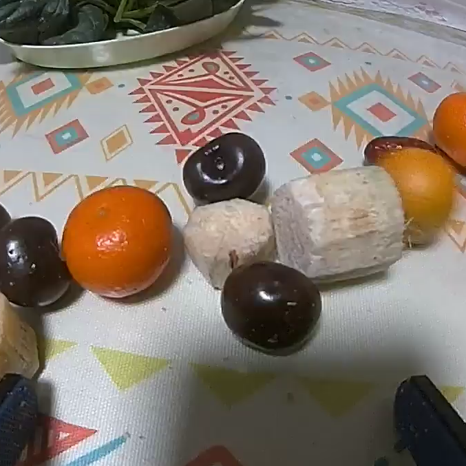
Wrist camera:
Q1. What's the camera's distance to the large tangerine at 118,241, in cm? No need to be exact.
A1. 11 cm

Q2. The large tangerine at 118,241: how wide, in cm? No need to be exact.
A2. 3 cm

